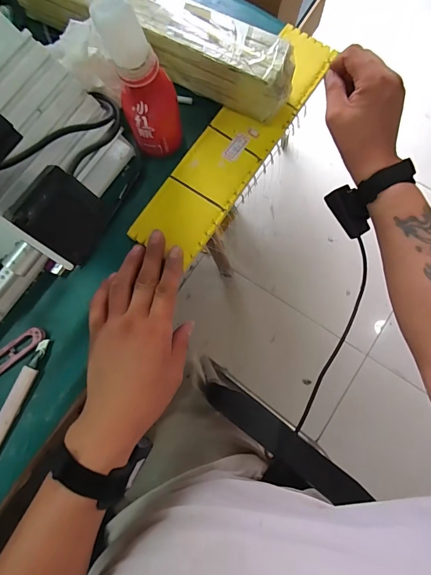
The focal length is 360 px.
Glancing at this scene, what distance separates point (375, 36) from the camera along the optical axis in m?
1.432

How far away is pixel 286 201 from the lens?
121.9 centimetres

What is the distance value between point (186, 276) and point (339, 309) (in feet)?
1.664

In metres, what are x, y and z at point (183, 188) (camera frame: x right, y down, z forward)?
(-0.038, -0.116, 0.427)

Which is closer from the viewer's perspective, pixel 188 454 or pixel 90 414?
pixel 90 414

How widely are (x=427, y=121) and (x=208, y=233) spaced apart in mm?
1289

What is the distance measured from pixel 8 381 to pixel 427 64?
1.688m

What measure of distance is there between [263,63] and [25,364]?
0.409 meters

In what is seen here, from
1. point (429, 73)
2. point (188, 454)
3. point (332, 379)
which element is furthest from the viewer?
point (429, 73)

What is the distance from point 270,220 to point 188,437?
86.0cm

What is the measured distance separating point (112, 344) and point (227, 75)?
1.035ft

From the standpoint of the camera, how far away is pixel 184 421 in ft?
1.756

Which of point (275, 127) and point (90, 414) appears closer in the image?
point (90, 414)

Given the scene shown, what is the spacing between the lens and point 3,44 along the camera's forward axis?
0.336m

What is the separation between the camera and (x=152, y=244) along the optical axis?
39.4 centimetres

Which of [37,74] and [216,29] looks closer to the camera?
[37,74]

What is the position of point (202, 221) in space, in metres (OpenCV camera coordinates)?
(-0.015, -0.076, 0.417)

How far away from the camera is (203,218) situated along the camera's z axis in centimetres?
41.8

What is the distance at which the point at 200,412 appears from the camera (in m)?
0.541

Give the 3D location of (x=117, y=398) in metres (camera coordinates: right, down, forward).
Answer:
(-0.092, 0.104, 0.347)

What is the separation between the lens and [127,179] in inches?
17.45

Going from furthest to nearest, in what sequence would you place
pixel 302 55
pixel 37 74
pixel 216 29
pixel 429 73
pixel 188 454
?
pixel 429 73
pixel 188 454
pixel 302 55
pixel 216 29
pixel 37 74

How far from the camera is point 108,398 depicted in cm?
34.9
